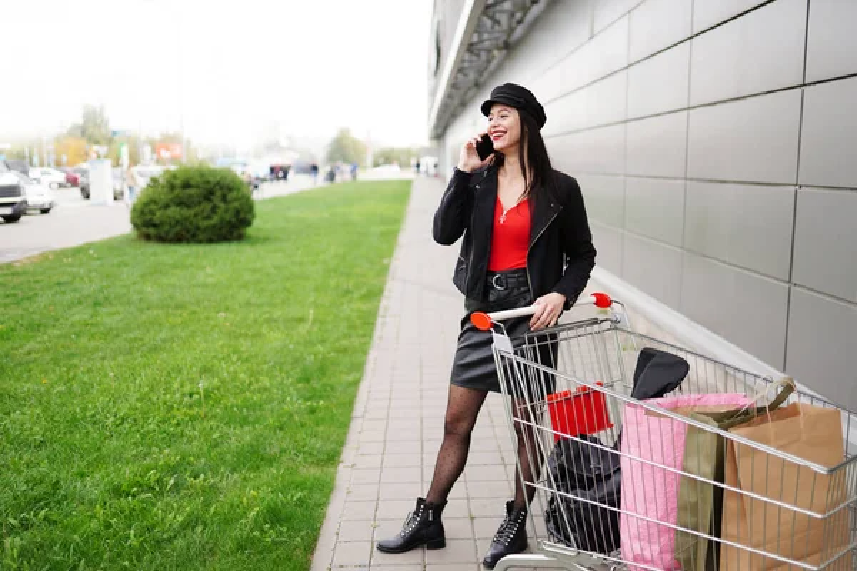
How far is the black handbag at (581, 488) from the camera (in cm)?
283.4
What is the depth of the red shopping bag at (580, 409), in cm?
294.2
